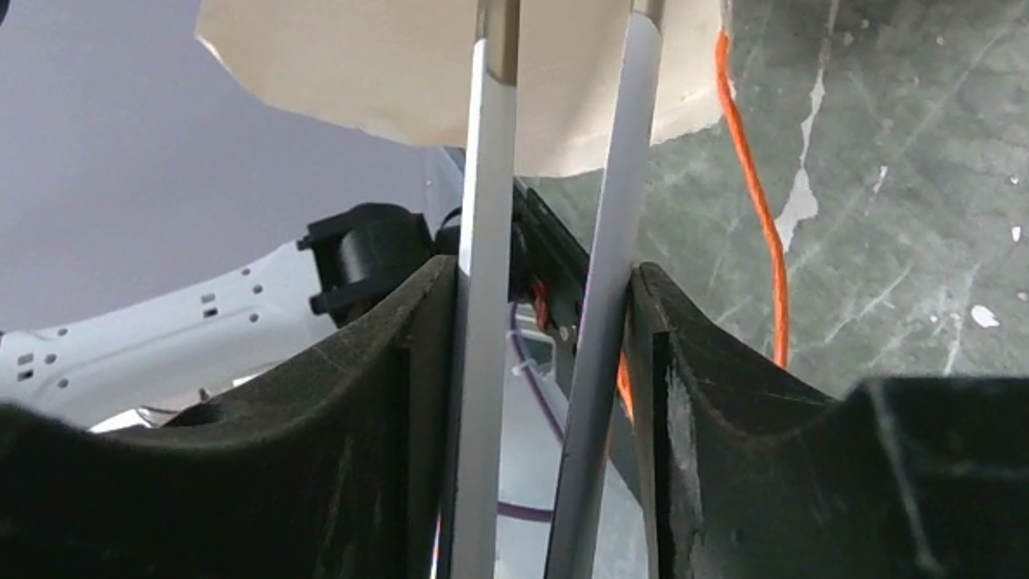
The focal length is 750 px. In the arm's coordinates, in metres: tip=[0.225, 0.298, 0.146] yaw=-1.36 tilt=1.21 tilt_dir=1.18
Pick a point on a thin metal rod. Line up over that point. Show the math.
Thin metal rod: pixel (621, 195)
Going straight down, the gripper lands at: (1016, 184)
Error right in the picture ≈ 0.016 m (measured in the arm's xy plane; from this camera angle, the point appears left of the landing spot)
Error up in the picture ≈ 0.020 m
Picture right, in the arm's axes = (cos(yaw), sin(yaw)) = (cos(-1.36), sin(-1.36)) = (0.209, -0.978)
Picture up, in the arm's axes = (-sin(yaw), cos(yaw)) = (0.978, 0.209)
Move = error right * picture right + error up * picture up = 0.016 * (0.209, -0.978) + 0.020 * (0.978, 0.209) = (0.023, -0.011) m
Target = tip + move = (0.225, 0.298) + (0.023, -0.011) = (0.248, 0.287) m
Length of the move = sqrt(0.023^2 + (-0.011)^2) = 0.025 m
Already lined up (within 0.02 m)? 0.025 >= 0.02, so no
